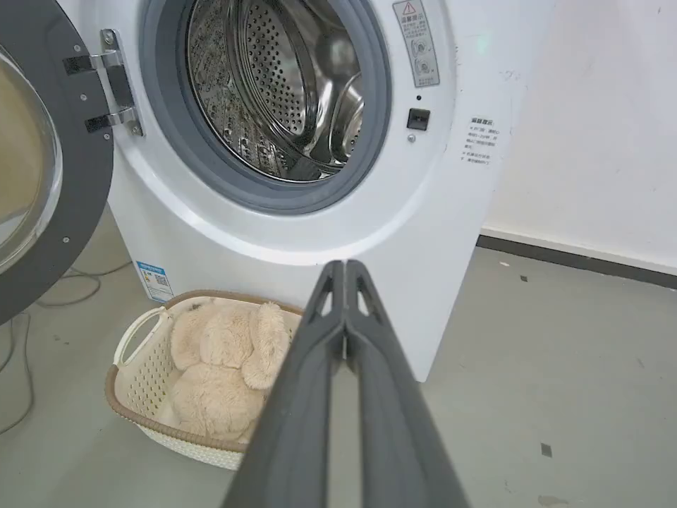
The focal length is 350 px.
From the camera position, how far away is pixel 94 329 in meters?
0.738

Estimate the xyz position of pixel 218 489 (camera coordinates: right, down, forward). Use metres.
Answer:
(-0.179, 0.352, 0.510)

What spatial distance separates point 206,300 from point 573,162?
0.864 meters

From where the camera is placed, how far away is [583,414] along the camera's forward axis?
62.4cm

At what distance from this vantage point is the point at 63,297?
0.807 metres

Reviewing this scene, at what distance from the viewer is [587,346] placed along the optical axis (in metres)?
0.748

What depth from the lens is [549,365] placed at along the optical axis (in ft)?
2.320

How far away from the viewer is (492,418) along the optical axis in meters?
0.615

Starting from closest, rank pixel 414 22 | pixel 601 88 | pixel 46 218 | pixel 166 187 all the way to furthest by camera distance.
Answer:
pixel 414 22 → pixel 46 218 → pixel 166 187 → pixel 601 88

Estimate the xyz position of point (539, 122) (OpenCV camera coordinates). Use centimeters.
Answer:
(45.6, -29.9, 77.8)

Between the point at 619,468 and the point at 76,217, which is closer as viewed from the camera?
the point at 76,217

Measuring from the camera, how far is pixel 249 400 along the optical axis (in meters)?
0.524

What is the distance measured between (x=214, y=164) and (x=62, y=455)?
0.523 m

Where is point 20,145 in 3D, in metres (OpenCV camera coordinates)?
(-0.378, -0.129, 0.395)

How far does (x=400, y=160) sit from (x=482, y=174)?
9.5cm

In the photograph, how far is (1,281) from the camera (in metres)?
0.405

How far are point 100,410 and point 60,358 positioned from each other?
0.173 metres

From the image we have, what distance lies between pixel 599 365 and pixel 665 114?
543 mm

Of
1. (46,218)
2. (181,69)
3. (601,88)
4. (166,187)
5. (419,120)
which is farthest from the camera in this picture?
(601,88)

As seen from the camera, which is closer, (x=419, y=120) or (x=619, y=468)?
(x=419, y=120)

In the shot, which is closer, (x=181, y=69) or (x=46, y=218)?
(x=46, y=218)

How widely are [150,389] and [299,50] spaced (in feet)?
2.295

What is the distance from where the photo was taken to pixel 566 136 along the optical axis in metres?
0.776
